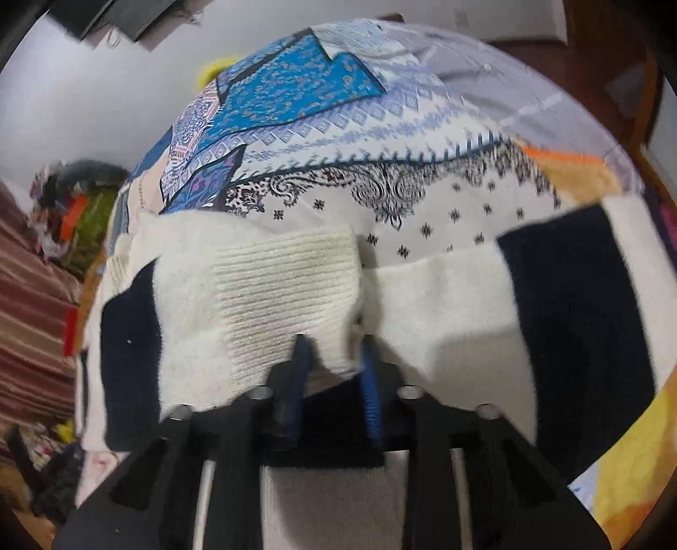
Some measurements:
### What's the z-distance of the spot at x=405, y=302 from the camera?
The spot at x=405, y=302 sits about 0.136 meters away.

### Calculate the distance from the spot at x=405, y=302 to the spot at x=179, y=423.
It comes to 0.118 meters.

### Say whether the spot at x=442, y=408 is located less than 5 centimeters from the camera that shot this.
Nope

